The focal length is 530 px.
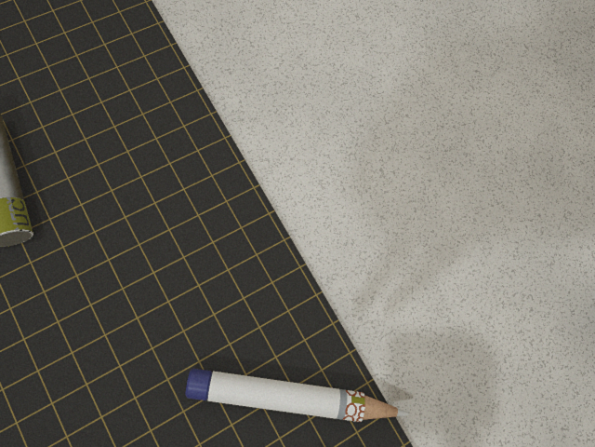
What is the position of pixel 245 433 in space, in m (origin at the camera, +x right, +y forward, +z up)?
(-0.023, 0.237, -0.094)

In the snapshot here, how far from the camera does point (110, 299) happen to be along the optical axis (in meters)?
0.248

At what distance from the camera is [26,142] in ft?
0.874

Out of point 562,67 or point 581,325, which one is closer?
point 581,325

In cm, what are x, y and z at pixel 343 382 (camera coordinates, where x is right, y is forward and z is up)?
(2.2, 24.8, -7.4)

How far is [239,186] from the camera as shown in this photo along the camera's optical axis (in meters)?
0.271

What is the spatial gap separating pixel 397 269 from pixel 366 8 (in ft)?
0.521

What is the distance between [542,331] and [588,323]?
0.026 m

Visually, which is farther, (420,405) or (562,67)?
(562,67)

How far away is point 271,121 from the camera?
287 mm

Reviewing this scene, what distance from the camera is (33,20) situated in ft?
0.943

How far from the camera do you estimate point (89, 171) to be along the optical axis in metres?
0.265

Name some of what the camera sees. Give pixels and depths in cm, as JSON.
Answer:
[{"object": "marker", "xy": [286, 397], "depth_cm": 23.1}]

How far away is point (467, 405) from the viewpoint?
25.3 cm

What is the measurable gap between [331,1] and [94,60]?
0.461ft

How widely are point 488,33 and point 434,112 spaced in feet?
0.220

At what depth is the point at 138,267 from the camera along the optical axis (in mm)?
254

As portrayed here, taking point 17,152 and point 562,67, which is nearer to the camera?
point 17,152
